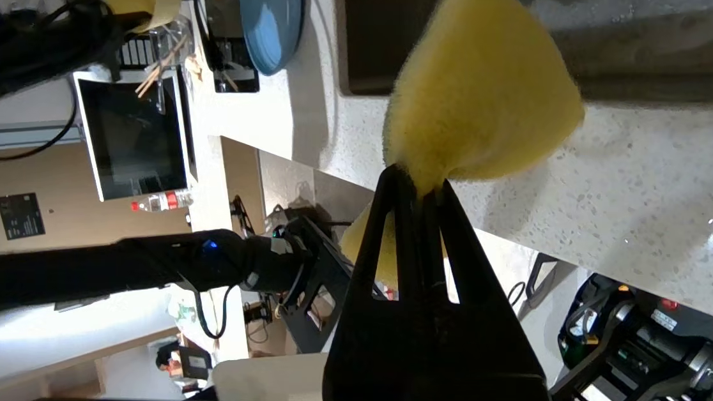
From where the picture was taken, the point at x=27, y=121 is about 160.2 centimetres away.
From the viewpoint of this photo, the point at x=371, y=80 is 49.8 centimetres away.
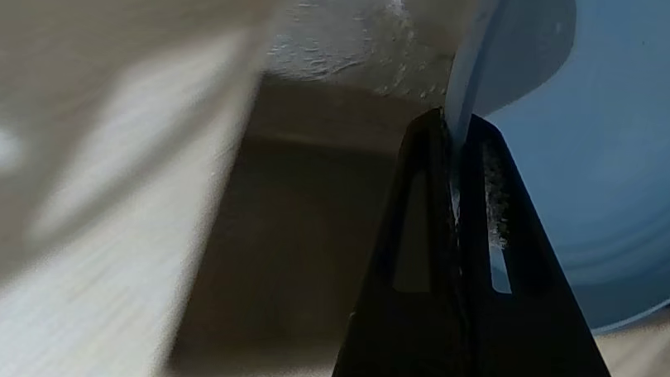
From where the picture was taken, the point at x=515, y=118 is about 13.8 centimetres away.
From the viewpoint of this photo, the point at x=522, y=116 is 13.9 centimetres away.
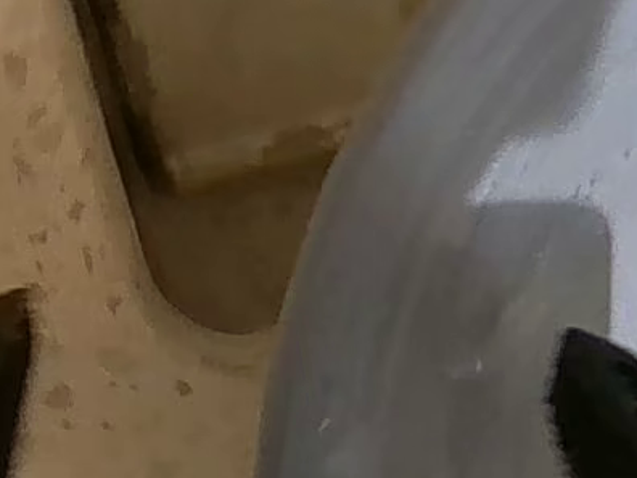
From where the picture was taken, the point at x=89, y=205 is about 13.4 centimetres away.
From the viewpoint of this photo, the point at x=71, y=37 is 13.4 centimetres away.
